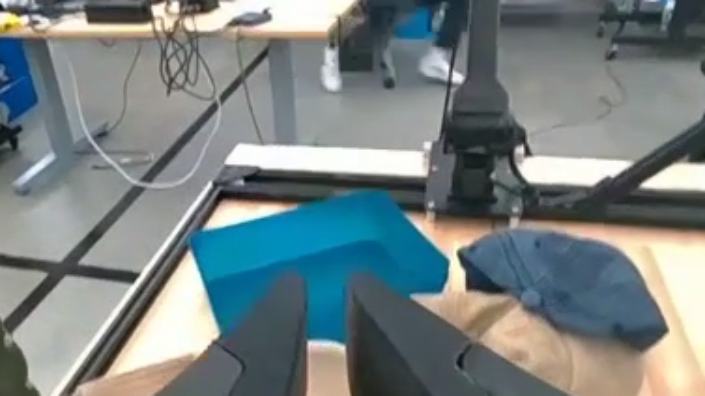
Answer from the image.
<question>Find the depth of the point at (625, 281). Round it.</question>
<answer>The point at (625, 281) sits about 0.6 m away.</answer>
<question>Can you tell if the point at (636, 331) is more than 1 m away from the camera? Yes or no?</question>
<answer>No.</answer>
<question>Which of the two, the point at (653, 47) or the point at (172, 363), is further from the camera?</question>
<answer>The more distant is the point at (653, 47).</answer>
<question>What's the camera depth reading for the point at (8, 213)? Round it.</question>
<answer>2.7 m, roughly.</answer>
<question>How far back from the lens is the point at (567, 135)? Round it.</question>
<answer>Roughly 3.1 m from the viewpoint.</answer>
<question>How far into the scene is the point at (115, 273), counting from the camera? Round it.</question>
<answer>About 2.2 m.</answer>
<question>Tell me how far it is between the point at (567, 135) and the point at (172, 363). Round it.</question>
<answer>It comes to 2.9 m.</answer>
